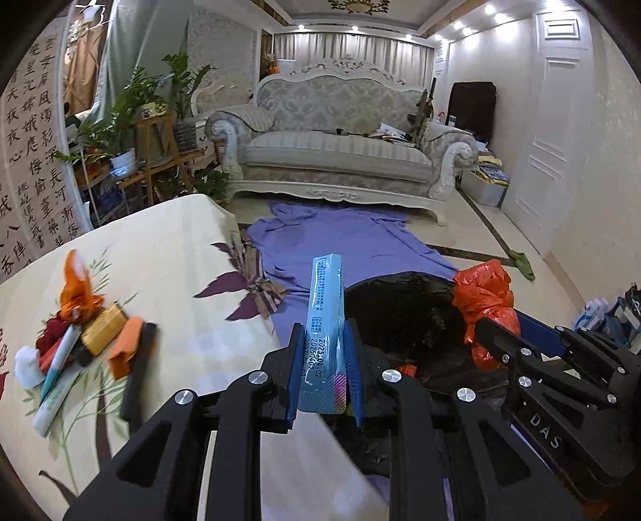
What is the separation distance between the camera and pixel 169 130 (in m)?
0.979

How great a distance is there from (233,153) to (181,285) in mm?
1584

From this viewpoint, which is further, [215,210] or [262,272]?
[262,272]

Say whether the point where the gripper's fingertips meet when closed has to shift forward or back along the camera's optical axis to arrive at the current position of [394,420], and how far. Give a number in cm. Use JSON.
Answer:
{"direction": "back", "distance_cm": 6.7}

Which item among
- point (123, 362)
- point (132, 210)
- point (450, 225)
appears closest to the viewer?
point (123, 362)

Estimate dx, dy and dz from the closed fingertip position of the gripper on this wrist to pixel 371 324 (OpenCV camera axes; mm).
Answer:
(72, 47, 224)

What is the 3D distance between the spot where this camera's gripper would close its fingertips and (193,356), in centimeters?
10.5

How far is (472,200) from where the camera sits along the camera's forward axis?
2153mm

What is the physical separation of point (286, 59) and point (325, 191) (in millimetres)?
4734

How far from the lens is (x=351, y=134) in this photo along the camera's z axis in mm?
1628

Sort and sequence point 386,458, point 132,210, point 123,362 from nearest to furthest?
1. point 123,362
2. point 386,458
3. point 132,210

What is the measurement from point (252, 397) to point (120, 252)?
0.316m

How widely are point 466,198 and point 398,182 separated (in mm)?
1239

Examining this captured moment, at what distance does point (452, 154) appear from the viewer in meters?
1.329

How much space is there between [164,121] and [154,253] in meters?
1.231

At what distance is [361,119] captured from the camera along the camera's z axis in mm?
1776

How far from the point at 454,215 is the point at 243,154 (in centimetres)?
170.3

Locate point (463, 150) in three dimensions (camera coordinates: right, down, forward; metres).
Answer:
(0.921, -0.788, 1.294)

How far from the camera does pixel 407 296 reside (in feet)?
1.134

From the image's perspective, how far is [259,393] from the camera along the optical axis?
2.80 inches

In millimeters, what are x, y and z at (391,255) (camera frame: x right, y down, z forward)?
(371, -79, 1312)

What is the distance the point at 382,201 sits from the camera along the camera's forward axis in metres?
1.587

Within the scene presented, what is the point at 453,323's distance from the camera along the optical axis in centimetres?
33.0

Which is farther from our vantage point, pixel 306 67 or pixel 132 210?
pixel 306 67

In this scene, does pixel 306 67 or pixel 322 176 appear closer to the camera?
pixel 322 176

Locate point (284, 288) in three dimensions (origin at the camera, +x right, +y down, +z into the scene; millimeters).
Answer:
(-174, 85, 1073)

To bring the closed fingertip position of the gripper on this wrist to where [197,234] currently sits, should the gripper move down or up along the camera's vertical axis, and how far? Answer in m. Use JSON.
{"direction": "up", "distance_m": 0.079}
